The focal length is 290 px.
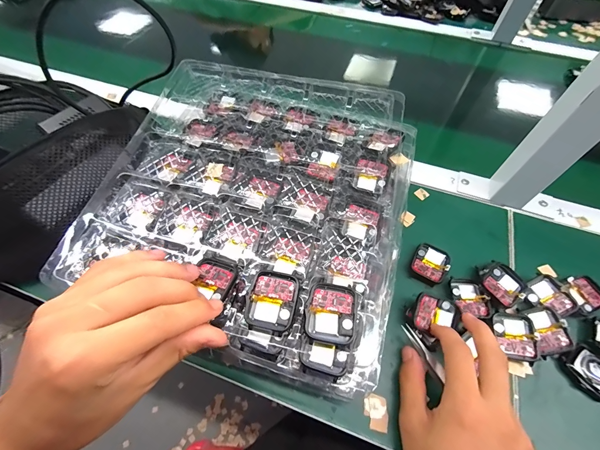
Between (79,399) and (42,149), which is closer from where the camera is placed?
(79,399)

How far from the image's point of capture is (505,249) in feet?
1.11

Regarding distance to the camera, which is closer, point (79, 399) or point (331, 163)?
point (79, 399)

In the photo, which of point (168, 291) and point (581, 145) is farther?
point (581, 145)

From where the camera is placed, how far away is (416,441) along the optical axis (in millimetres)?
223

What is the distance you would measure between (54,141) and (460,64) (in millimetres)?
774

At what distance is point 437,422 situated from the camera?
0.706 ft

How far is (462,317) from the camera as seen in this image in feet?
0.89

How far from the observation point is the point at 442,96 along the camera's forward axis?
72.8 centimetres

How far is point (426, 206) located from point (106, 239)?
0.36 m

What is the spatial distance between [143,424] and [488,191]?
3.470 feet

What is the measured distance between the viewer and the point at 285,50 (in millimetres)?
1098

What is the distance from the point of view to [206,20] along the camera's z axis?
916mm

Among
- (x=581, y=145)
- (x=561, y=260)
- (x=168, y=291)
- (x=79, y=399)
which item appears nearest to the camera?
(x=79, y=399)

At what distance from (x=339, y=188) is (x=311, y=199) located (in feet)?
0.10

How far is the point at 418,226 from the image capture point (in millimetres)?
358

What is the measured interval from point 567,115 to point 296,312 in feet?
1.01

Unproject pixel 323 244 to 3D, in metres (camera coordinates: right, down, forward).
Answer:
(0.021, 0.017, 0.252)

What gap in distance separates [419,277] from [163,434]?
0.94 meters

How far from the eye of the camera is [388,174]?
0.959 feet

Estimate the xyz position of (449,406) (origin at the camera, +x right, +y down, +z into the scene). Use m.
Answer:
(0.111, 0.135, 0.214)

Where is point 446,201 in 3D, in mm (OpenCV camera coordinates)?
(194, -31, 379)

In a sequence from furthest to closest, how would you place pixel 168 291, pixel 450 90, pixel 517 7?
pixel 450 90 → pixel 517 7 → pixel 168 291
